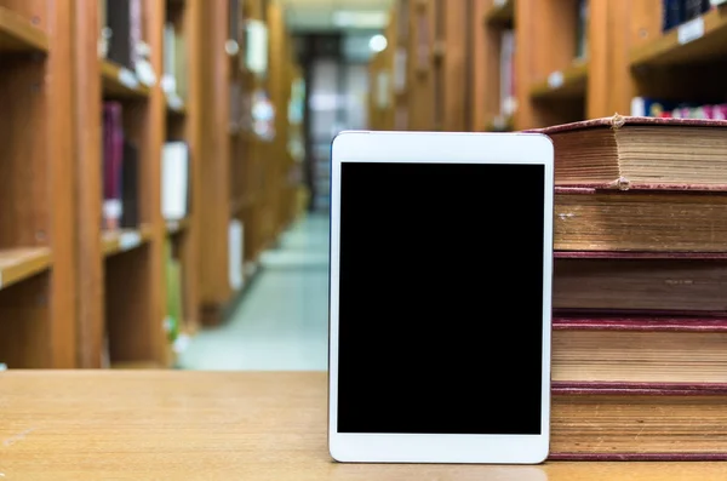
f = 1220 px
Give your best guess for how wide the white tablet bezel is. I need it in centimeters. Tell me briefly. It's about 13.4 cm across.
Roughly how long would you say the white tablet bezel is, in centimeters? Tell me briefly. Roughly 20.1 cm at its longest.
